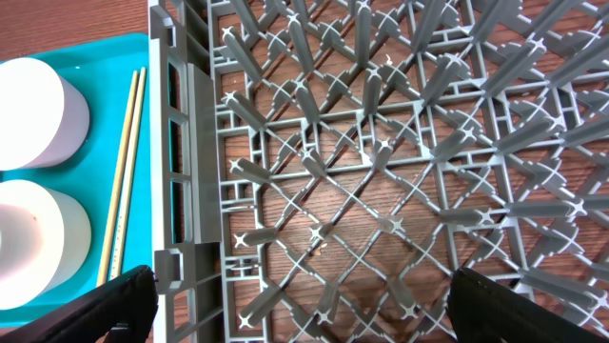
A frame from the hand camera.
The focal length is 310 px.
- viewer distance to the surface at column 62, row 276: 12 in
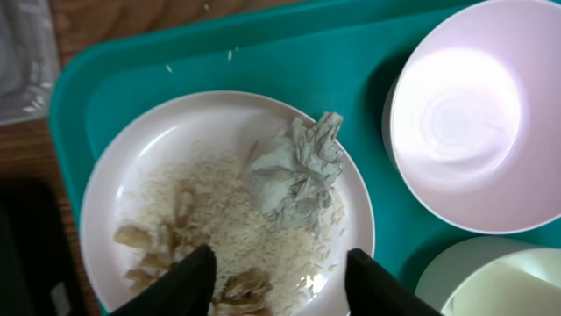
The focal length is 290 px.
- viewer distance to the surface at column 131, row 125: 7 in
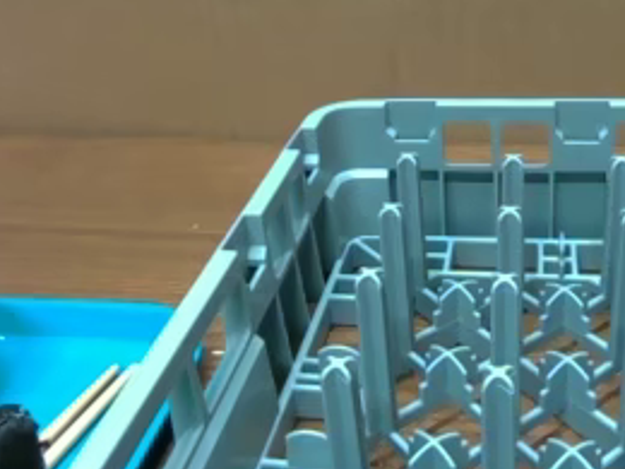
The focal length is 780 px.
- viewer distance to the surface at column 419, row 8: 23 in
